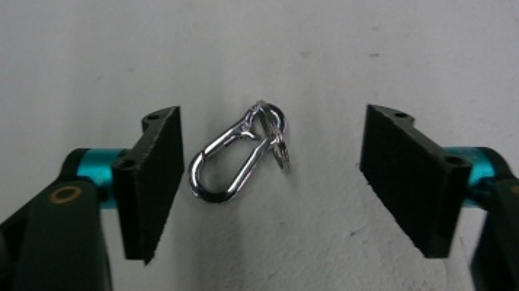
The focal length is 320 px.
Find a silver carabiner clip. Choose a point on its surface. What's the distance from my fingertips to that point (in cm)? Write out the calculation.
Where the fingertips would meet: at (264, 140), depth: about 11.2 cm
Silver carabiner clip: at (263, 111), depth: about 14.0 cm
Ahead = object depth - fingertip depth = 14.0 - 11.2 = 2.8 cm
Right of the fingertips: about 0.2 cm
Down from the fingertips: about -1.1 cm
Straight-line distance = sqrt(ahead^2 + right^2 + down^2) = sqrt(2.8^2 + 0.2^2 + (-1.1)^2) = 3.0 cm
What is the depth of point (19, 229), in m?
0.062
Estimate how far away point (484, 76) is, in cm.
14.8
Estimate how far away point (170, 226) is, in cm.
12.7
